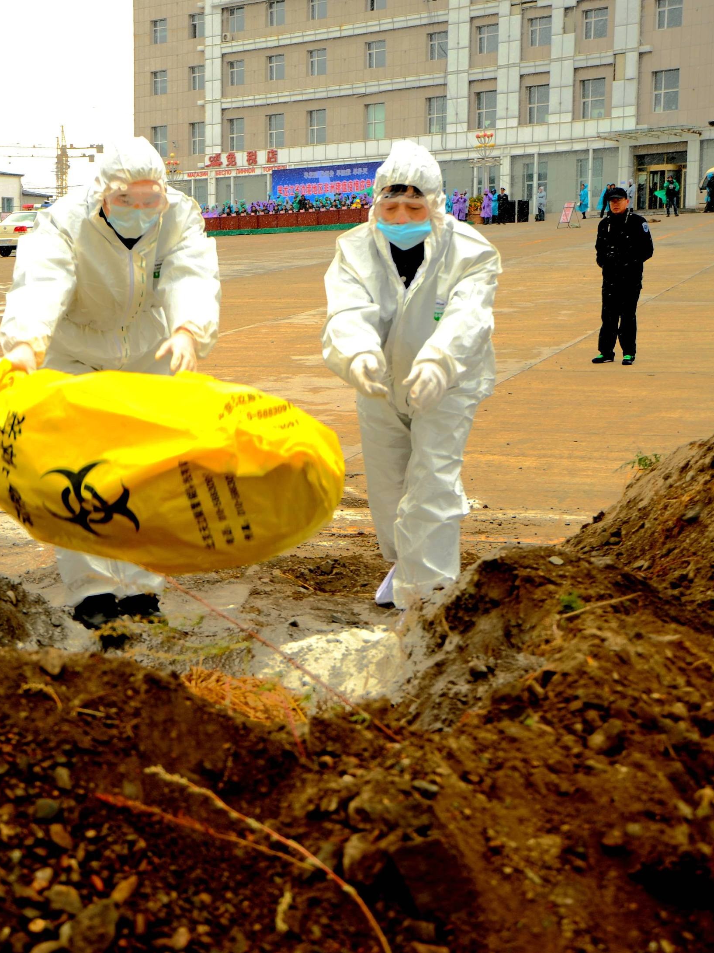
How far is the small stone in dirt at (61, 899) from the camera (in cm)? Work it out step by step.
Edges: (45, 895), (79, 895)
Physical size ≈ 5.8 cm
Size in pixels = 79 − 45 = 34 px
Focal length ≈ 1100 px
Distance = focal length × physical size / size in pixels = 1100 × 5.8 / 34 = 187.6 cm
